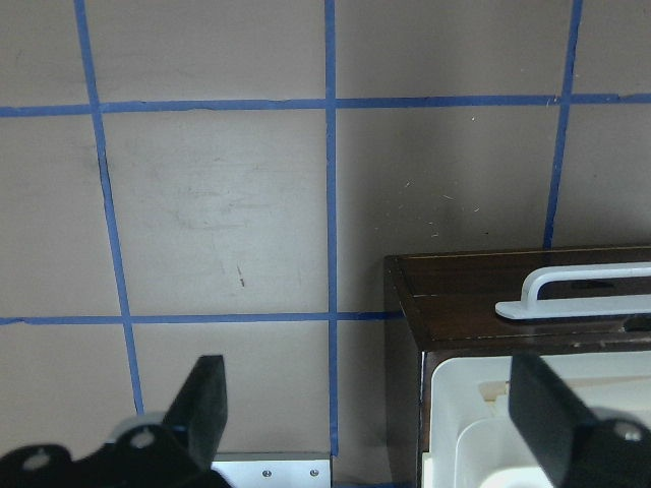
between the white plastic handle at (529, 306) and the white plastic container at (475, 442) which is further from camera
The white plastic handle.
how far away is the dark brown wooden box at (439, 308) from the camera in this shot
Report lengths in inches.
15.3 inches.
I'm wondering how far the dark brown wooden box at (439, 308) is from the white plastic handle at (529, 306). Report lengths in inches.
2.7 inches.
